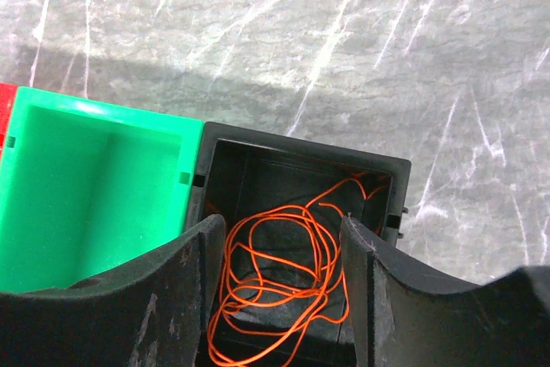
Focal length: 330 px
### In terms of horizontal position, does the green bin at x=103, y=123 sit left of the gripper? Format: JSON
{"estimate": true}

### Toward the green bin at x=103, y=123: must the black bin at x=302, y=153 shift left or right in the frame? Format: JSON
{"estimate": "left"}

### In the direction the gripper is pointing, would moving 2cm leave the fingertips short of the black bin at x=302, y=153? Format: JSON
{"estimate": true}

